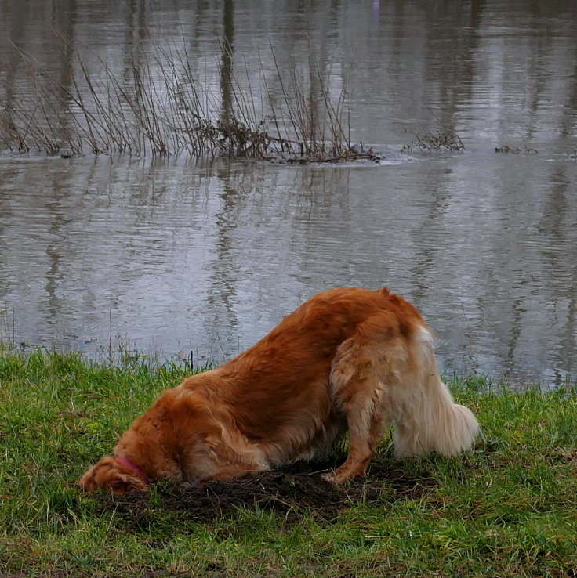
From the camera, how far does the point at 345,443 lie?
10539mm

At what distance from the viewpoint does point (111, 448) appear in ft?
34.5

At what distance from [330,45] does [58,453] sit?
42595mm

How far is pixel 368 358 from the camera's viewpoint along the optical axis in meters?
9.55

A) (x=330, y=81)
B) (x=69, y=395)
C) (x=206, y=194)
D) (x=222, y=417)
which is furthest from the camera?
(x=330, y=81)

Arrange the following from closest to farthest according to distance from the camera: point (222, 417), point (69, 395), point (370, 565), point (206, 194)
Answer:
1. point (370, 565)
2. point (222, 417)
3. point (69, 395)
4. point (206, 194)

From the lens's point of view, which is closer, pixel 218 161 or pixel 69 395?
pixel 69 395

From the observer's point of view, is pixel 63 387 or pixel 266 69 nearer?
pixel 63 387

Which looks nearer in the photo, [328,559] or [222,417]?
[328,559]

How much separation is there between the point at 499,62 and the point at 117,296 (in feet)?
96.0

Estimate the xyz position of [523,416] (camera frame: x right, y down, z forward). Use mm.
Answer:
(1444, 783, 11305)

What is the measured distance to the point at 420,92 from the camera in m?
39.0

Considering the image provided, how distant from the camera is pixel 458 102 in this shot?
3747 cm

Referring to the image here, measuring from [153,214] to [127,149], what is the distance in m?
8.15

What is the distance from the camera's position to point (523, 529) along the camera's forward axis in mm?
8055

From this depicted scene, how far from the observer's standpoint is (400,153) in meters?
30.7

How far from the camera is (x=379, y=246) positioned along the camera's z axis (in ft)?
69.1

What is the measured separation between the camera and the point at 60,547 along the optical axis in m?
8.20

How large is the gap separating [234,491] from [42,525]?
100 cm

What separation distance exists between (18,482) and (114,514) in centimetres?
94

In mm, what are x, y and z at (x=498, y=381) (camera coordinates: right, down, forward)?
(1597, 705, 13945)

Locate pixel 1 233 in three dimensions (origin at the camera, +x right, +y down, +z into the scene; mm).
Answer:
(-3439, -663, 22062)

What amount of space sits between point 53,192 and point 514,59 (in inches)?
885
